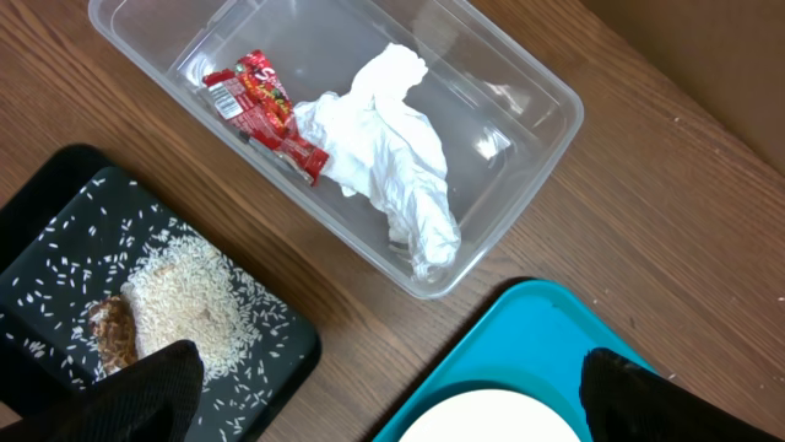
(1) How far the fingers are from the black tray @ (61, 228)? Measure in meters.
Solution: 0.385m
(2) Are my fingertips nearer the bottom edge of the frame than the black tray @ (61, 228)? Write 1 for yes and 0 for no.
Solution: 1
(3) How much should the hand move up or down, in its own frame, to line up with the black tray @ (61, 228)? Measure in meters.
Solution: 0.085m down
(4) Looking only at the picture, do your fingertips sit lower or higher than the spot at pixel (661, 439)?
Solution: higher
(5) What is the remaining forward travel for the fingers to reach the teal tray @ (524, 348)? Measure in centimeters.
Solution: 21.2cm
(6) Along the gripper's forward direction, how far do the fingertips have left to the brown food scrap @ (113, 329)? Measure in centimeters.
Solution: 18.0cm
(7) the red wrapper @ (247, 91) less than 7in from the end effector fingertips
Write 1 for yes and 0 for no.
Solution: 0
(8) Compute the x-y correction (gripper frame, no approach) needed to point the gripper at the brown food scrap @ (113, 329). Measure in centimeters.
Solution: 23.0cm left / 14.9cm down
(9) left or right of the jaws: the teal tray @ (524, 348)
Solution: right
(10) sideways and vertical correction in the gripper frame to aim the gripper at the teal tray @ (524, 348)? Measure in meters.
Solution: 0.122m right / 0.197m down
